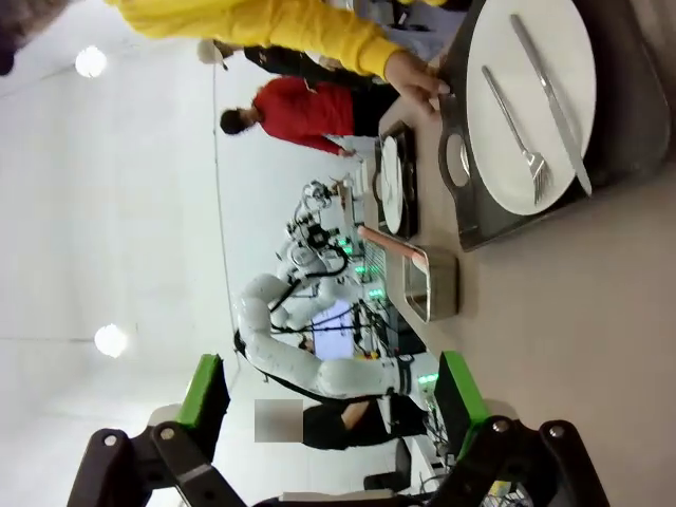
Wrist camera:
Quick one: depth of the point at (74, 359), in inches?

174.6 in

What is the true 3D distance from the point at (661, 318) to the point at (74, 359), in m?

6.038 m

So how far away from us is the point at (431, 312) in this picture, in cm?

62.1 cm

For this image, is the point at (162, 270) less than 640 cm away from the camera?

Yes

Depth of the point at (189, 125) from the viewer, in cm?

417.6 cm

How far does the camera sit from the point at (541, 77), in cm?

32.0 cm

